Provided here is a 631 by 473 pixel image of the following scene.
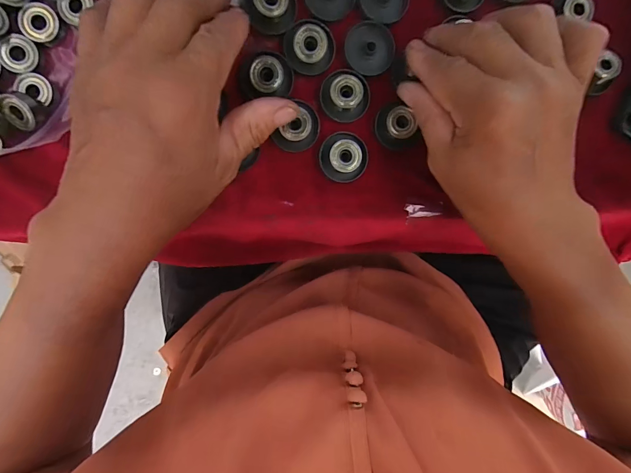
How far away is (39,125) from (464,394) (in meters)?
0.31

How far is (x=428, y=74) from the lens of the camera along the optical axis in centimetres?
18.7

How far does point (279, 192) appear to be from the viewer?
0.724ft

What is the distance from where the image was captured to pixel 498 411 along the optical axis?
0.679 feet

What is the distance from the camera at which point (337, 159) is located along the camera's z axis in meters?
0.21

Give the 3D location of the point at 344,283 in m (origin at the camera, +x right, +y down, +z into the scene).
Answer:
(0.029, 0.046, 0.322)

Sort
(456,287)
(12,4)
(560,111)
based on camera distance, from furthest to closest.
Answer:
(456,287) → (12,4) → (560,111)

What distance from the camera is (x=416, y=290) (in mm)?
358

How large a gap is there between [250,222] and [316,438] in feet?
0.44

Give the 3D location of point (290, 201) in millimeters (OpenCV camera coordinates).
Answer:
(-17, -24, 224)

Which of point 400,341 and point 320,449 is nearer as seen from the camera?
point 320,449

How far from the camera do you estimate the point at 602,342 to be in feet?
0.68

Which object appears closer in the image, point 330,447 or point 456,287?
point 330,447

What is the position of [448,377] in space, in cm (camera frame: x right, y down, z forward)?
(9.3, 9.8, 22.6)

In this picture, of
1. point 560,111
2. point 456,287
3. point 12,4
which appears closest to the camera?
point 560,111

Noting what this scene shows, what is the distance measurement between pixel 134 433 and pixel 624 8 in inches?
17.49

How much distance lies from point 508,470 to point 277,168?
21.5cm

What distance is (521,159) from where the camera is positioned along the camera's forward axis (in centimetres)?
15.9

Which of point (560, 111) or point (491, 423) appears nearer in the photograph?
point (560, 111)

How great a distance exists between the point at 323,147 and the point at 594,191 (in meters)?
0.20

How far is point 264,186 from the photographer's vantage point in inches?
8.53

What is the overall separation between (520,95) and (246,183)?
15.6cm

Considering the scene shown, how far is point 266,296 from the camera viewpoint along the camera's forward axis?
1.017 ft
